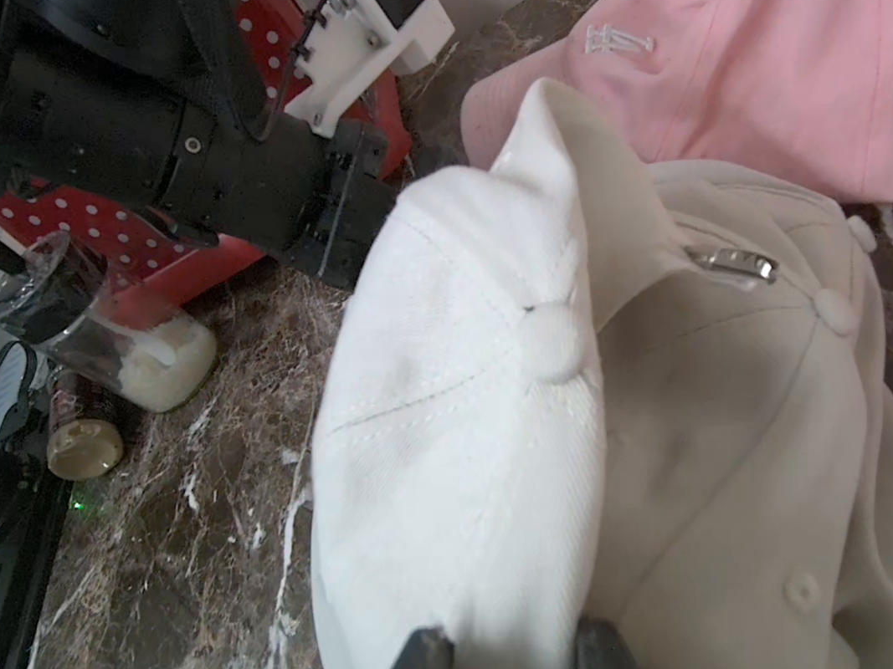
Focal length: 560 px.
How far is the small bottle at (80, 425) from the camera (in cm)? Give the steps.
True size ~ 4.1 cm
Edges: (49, 423), (115, 428)
Size in pixels = sqrt((115 - 49)**2 + (428 - 423)**2) = 66 px
Depth = focal length * true size / size in pixels = 560 * 4.1 / 66 = 34.8 cm
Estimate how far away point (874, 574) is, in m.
0.14
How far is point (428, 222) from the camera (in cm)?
15.5
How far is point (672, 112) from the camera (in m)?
0.27
